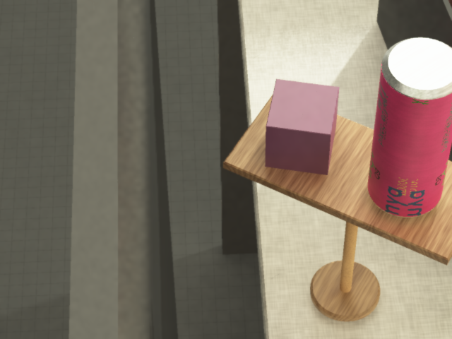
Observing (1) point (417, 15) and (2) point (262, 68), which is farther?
(2) point (262, 68)

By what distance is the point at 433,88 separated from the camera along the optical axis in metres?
0.867

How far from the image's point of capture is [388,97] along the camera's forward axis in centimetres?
88.4

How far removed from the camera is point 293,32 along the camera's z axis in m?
1.309

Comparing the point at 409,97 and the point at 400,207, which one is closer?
the point at 409,97

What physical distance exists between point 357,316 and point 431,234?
0.536ft

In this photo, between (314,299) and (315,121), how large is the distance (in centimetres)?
20.2

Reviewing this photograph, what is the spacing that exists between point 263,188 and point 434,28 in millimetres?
202

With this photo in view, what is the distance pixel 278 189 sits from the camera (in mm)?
992

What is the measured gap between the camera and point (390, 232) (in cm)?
96.3

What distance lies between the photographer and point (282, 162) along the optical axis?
0.992m

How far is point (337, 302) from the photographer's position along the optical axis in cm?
110.9

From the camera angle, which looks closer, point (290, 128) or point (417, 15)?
point (290, 128)

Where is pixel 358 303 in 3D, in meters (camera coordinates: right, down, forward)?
(0.107, 0.108, 1.109)

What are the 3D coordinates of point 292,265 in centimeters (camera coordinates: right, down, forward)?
(5.5, 7.9, 114.2)

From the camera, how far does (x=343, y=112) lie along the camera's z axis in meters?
1.245

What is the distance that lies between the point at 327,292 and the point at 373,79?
246 mm
